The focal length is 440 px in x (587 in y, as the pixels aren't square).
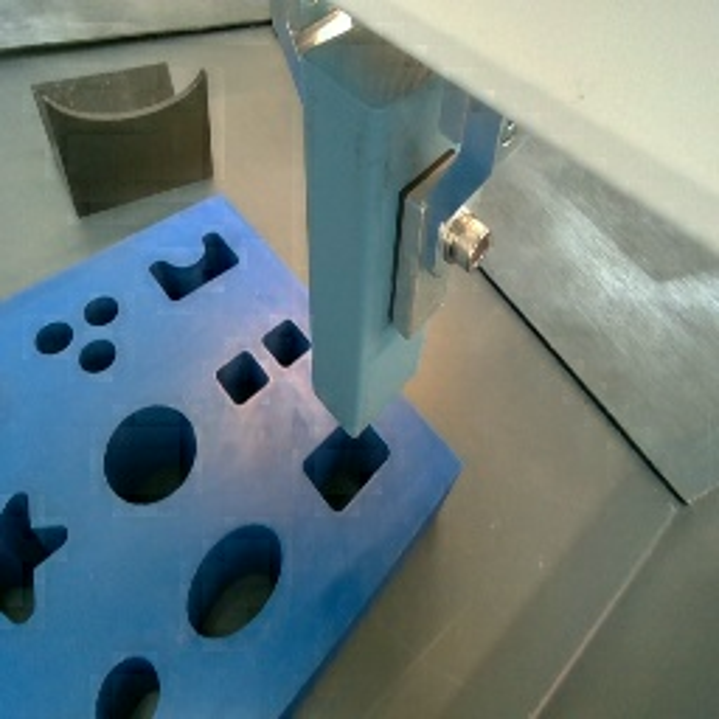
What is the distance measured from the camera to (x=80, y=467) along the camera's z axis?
209mm

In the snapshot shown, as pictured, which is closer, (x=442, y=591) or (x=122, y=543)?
(x=122, y=543)

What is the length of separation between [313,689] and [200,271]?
204mm

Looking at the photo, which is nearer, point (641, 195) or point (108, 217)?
point (641, 195)

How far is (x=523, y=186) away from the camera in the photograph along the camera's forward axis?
39.9 cm

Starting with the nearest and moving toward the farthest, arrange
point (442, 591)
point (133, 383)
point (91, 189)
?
point (133, 383) → point (442, 591) → point (91, 189)

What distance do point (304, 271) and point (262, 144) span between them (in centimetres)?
15.2

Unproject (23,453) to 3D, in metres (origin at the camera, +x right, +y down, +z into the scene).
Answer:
(-0.156, 0.033, 0.208)

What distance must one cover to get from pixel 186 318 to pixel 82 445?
78 mm

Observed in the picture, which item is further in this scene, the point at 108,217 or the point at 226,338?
the point at 108,217

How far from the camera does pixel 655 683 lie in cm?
19.8

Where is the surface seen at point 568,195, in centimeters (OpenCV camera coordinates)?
(18.8, -10.9, 37.8)

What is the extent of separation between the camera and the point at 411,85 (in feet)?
0.324

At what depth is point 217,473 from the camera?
219 millimetres

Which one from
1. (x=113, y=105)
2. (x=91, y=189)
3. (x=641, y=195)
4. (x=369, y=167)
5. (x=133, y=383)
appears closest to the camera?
(x=641, y=195)

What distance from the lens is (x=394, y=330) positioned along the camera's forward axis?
5.87 inches

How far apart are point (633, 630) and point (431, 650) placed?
0.111 meters

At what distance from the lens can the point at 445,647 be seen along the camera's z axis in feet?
0.796

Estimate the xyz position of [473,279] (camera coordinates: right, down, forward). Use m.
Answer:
(0.112, -0.057, 0.404)

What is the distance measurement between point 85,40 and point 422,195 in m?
0.555

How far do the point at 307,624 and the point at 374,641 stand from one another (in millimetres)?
64

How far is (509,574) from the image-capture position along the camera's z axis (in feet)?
0.884

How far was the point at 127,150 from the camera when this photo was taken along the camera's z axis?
35.9cm
